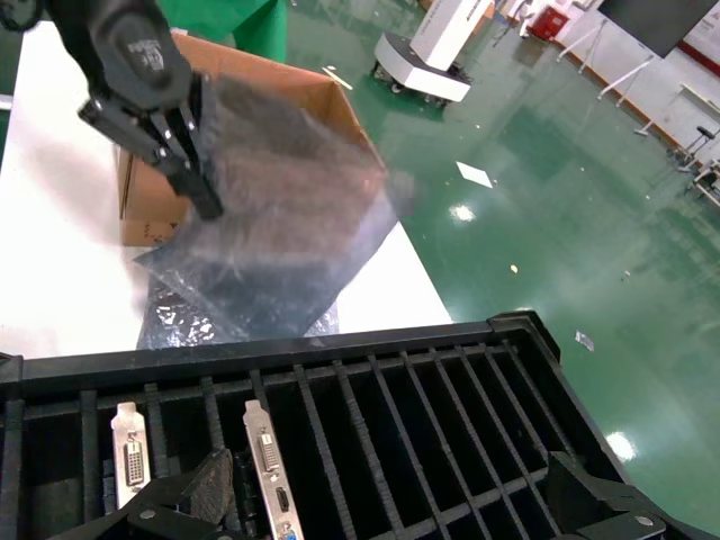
closer one? pixel (61, 108) / pixel (702, 170)
Answer in a sentence.
The nearer one is pixel (61, 108).
How far is pixel (659, 370) from me, looking through this camera in feet? Roughly is fine. Tell me briefly.
Roughly 8 ft from the viewpoint.
Can you tell how far pixel (612, 270) is from the camera in feet? Roughly is fine. Tell me briefly.
Roughly 10 ft from the viewpoint.
Report the depth value at pixel (567, 249). Use feet. Roughly is fine. Answer in a sentence.
It's roughly 10 ft from the lens.
Find the distance between pixel (324, 102) and pixel (567, 249). Use feet. Roughly is fine. Tell me briefly.
Somewhere around 9 ft.
How far away from the viewer does pixel (549, 271) sit in feet? Roughly is fine. Tell me briefly.
9 ft, roughly.
